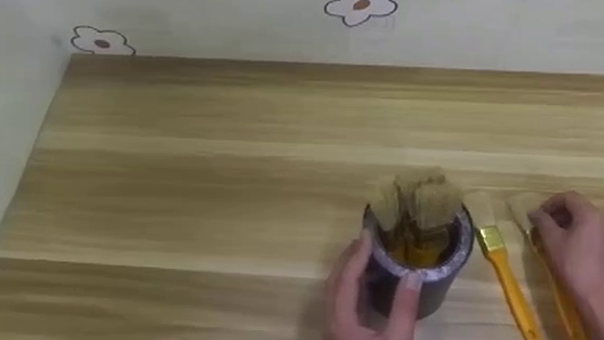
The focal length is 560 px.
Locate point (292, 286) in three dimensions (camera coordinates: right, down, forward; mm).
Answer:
(-11, 127, 658)

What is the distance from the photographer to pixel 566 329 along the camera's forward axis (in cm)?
62.1

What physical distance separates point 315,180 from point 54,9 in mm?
403

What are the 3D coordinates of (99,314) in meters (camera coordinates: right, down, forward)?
(-0.222, 0.154, 0.650)

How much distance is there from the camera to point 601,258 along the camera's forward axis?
57.0 cm

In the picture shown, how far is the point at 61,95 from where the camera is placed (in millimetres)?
786

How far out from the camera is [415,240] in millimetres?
539

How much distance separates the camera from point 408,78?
77.6 cm

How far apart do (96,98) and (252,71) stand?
22.0cm

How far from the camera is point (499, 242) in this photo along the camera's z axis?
0.666 meters

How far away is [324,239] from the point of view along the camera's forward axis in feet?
2.241

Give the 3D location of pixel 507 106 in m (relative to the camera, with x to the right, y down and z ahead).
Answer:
(0.273, -0.085, 0.749)

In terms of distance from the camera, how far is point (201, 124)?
0.752m

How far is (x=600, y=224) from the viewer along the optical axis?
58.7cm
